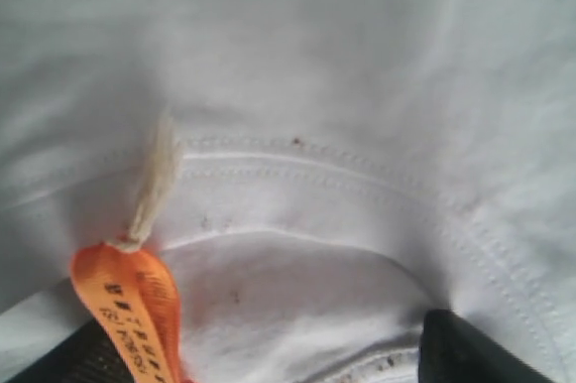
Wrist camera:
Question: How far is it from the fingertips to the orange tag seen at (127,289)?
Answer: 4.4 centimetres.

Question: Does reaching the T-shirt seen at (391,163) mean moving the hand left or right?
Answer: Right.

